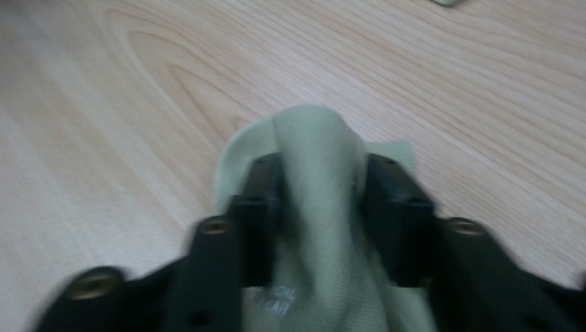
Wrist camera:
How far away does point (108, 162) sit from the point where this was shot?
roughly 0.128 m
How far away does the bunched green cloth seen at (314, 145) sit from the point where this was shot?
roughly 0.092 m
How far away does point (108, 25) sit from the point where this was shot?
roughly 0.171 m
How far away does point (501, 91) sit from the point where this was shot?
roughly 0.134 m
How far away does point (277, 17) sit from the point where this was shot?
roughly 0.166 m
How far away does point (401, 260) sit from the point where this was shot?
roughly 0.073 m
